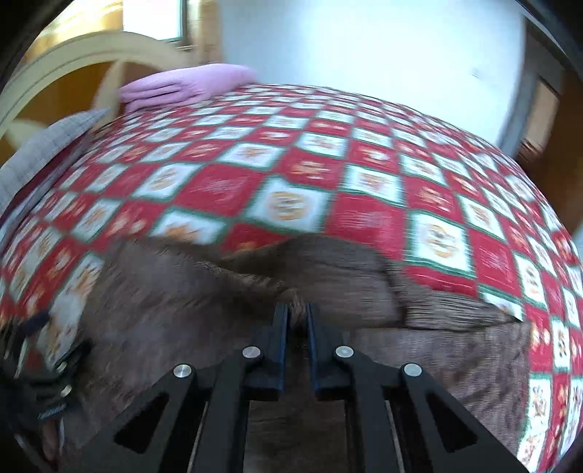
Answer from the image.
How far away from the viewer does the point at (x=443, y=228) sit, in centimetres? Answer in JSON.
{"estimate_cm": 23.8}

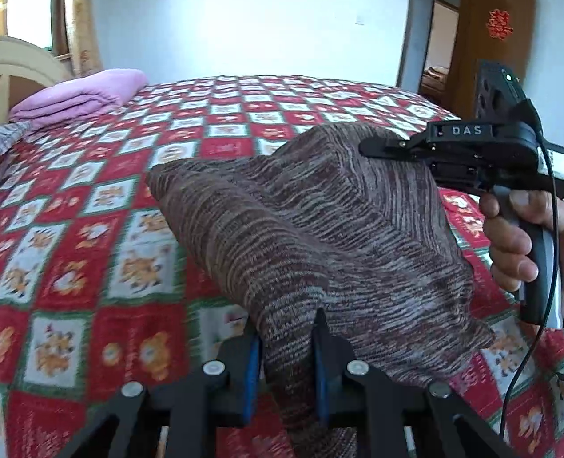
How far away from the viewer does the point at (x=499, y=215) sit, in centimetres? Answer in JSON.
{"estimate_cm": 15.5}

